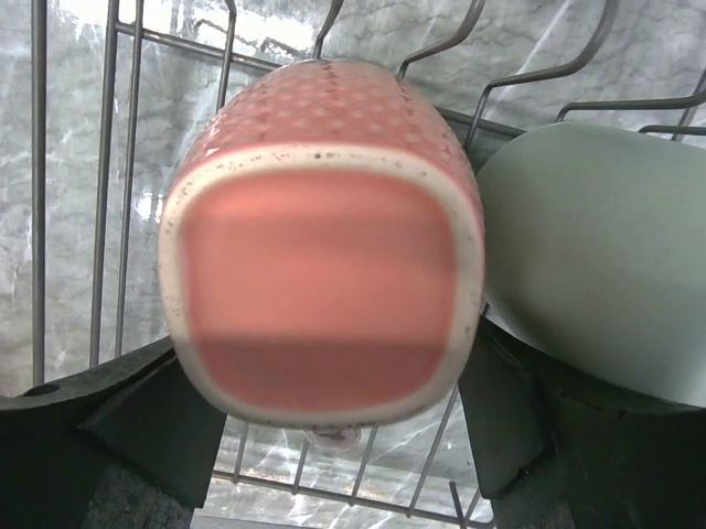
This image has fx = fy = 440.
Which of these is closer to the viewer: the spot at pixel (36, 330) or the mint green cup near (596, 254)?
mint green cup near (596, 254)

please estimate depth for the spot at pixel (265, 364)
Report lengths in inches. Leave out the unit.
3

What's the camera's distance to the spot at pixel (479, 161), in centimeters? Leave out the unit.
18

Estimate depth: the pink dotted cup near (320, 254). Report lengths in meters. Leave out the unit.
0.07

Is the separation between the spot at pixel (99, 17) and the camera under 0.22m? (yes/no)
yes

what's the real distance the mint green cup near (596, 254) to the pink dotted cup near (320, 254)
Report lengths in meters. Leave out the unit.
0.06

